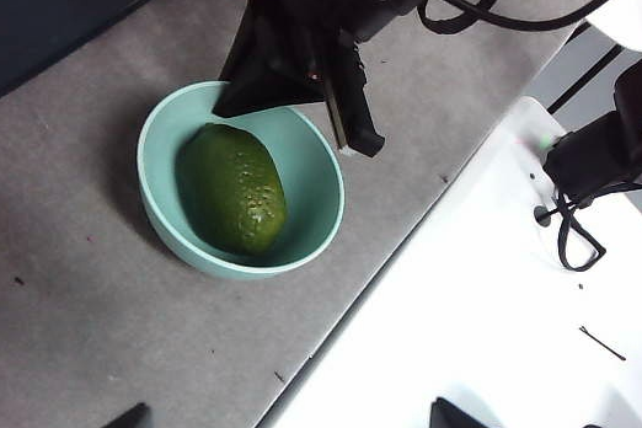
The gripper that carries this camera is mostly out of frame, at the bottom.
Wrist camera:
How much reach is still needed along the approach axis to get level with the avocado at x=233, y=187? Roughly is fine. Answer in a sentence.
The approach depth from the fingertips to the avocado at x=233, y=187 is about 21 cm.

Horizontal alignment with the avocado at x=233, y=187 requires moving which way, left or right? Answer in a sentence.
To grasp the avocado at x=233, y=187, the jaws have to slide left.

